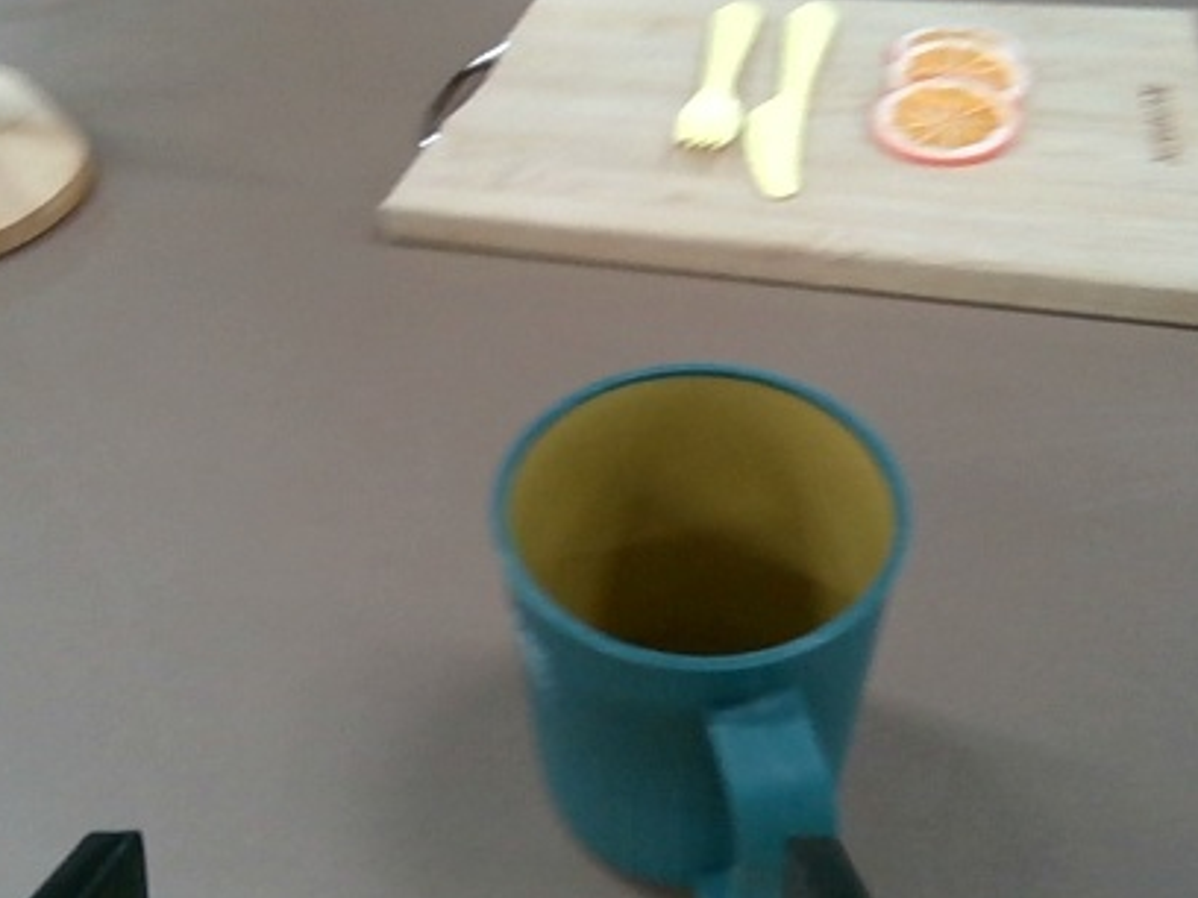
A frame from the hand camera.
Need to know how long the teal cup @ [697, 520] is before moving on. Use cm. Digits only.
11.8
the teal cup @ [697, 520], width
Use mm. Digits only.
71
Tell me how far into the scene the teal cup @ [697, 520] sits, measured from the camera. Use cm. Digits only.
27.6
